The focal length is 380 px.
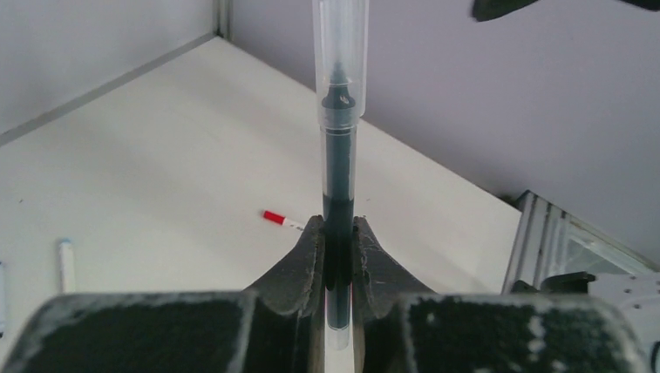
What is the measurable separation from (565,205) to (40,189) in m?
0.847

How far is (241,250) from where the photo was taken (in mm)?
508

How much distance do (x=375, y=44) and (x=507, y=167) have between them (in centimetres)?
34.4

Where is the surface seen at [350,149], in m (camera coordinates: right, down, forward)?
(0.006, -0.010, 0.106)

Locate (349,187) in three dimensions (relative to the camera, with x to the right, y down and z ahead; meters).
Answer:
(0.006, 0.000, 0.112)

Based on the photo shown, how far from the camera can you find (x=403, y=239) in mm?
578

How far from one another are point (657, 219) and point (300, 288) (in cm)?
78.8

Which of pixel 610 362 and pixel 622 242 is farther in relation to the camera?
pixel 622 242

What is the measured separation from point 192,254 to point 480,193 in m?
0.499

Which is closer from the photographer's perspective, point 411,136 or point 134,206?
point 134,206

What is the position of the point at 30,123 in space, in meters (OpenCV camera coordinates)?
(-0.436, -0.092, 0.557)

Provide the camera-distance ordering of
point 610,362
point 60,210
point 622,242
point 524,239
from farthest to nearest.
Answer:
point 622,242
point 524,239
point 60,210
point 610,362

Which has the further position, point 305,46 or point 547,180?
point 305,46

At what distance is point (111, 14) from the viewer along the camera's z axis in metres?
0.587

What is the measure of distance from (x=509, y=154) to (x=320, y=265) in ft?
2.244

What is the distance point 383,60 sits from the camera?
2.286 feet

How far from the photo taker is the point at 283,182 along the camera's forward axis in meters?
0.593

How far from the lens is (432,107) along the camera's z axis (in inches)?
27.83

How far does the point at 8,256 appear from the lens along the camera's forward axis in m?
0.441

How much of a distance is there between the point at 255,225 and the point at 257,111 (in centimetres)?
23.6

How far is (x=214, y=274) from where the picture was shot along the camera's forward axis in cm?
48.2

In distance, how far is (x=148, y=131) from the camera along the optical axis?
59.6 cm

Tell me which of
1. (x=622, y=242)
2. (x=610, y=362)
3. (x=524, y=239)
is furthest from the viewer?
(x=622, y=242)
